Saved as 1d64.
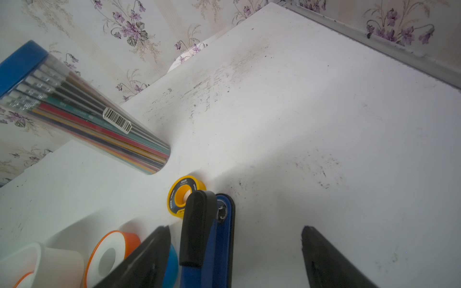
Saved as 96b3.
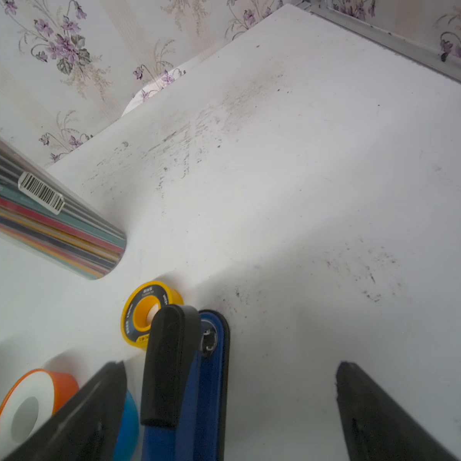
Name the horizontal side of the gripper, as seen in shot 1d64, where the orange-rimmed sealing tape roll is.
Left.

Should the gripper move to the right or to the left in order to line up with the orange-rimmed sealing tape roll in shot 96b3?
Left.

